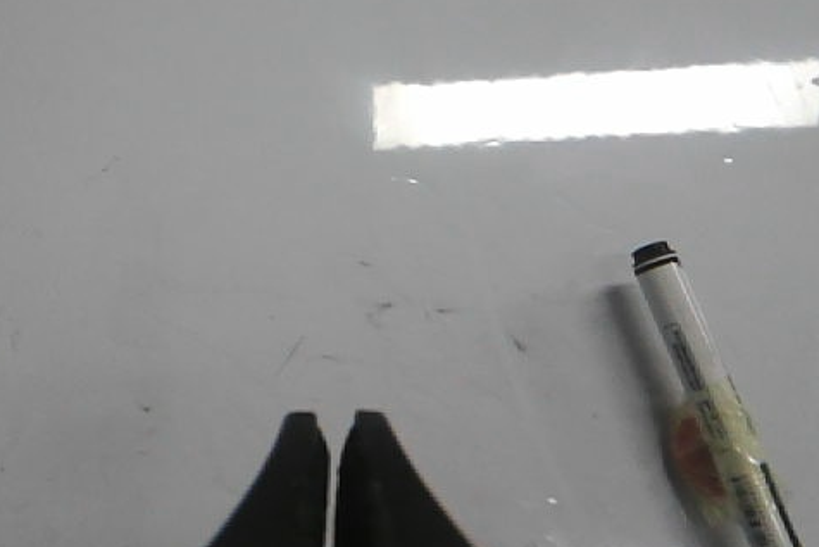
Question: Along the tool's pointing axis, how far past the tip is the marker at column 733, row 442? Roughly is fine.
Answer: 0.14 meters.

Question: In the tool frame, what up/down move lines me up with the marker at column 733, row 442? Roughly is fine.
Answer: 0.09 meters down.

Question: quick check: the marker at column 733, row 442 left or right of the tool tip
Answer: Right.

